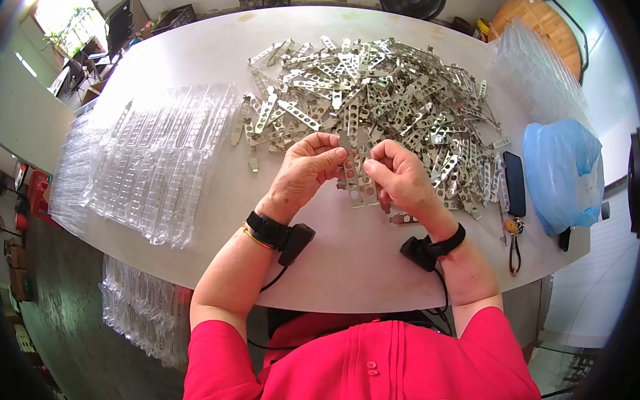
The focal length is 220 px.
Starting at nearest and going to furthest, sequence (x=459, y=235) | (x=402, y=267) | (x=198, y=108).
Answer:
(x=459, y=235) < (x=402, y=267) < (x=198, y=108)

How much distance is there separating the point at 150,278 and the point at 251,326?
367 millimetres

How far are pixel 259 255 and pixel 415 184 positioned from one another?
242 millimetres

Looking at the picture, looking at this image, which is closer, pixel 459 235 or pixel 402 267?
pixel 459 235

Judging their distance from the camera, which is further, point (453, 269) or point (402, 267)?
point (402, 267)

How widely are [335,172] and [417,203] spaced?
140 mm

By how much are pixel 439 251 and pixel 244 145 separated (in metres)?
0.41

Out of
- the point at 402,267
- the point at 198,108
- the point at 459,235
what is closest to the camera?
the point at 459,235

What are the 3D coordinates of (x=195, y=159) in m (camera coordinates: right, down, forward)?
(-0.240, -0.075, 0.371)

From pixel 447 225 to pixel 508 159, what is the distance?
35.1cm

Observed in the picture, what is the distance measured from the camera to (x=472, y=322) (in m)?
0.25

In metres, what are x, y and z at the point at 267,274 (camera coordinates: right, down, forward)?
(-0.084, 0.121, 0.333)

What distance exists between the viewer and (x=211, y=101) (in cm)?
40.0

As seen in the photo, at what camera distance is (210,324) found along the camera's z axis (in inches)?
9.60

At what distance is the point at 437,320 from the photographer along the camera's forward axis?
1.215 ft

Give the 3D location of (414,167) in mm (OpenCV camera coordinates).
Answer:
(129, -42, 276)

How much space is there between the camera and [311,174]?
0.31m

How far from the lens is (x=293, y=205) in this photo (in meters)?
0.32

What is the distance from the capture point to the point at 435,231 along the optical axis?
11.17 inches

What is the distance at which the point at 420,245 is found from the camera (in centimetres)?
32.9

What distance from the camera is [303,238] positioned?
1.069 feet

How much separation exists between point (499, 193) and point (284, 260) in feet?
1.57
